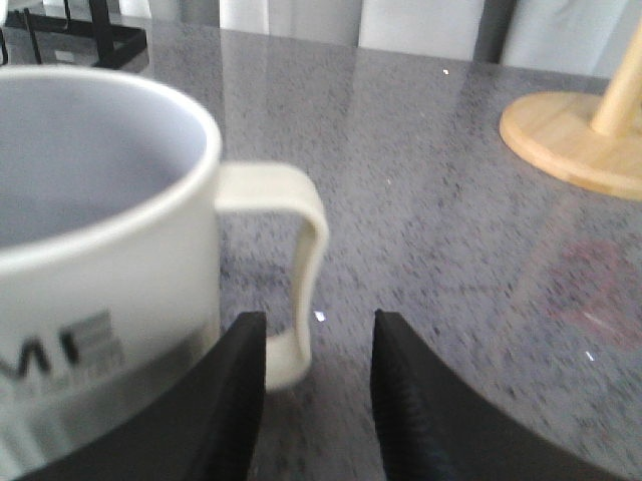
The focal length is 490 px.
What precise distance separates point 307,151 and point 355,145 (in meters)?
0.032

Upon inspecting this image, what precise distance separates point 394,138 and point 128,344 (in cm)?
25.3

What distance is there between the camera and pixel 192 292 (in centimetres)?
11.0

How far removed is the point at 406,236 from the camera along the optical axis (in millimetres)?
240

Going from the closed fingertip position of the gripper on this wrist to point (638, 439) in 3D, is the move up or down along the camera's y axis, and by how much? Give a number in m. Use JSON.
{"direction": "down", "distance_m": 0.038}

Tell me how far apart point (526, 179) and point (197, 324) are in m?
0.236

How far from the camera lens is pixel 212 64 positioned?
39.6 cm

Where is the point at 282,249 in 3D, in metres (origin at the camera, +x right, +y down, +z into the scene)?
(-0.016, 0.009, 0.226)

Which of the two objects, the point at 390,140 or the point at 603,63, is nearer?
the point at 390,140

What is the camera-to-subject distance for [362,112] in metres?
0.348

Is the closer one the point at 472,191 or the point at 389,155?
the point at 472,191

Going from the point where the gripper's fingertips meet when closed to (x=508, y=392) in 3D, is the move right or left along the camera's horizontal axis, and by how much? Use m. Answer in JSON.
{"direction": "right", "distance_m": 0.064}

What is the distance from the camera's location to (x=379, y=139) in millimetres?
318

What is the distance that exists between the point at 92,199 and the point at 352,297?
10.7cm

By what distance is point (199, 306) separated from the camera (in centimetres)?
11.6

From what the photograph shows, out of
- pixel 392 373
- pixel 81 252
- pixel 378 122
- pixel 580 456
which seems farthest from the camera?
pixel 378 122

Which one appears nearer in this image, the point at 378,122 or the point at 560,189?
the point at 560,189

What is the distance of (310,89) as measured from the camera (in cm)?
37.3

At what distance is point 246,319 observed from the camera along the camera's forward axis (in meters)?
0.118

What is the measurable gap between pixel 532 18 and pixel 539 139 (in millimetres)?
186

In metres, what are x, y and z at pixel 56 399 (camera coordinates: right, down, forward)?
(-0.049, 0.032, 0.094)

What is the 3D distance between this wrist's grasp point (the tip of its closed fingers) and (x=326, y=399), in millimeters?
57

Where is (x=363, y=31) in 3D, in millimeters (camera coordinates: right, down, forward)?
(43, -185, 466)

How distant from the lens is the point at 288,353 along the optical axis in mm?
166

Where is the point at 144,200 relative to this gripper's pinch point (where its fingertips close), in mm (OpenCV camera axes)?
(-53, -40, 28)

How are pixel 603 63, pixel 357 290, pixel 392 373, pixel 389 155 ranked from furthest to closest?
1. pixel 603 63
2. pixel 389 155
3. pixel 357 290
4. pixel 392 373

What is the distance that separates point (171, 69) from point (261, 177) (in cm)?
30.4
